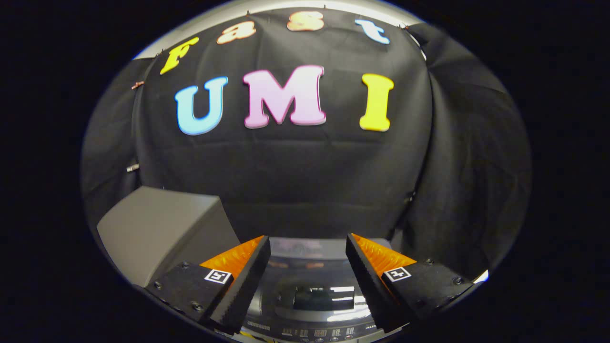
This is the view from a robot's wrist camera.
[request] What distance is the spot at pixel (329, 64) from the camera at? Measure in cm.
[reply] 50.5 cm.
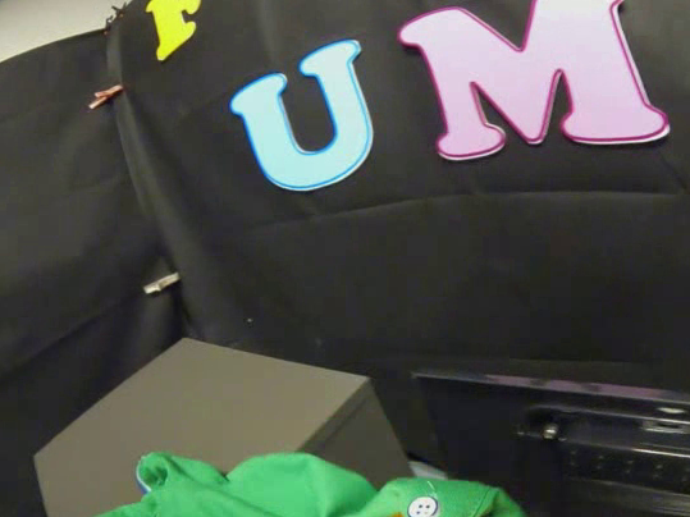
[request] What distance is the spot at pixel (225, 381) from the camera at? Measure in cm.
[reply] 41.3 cm.
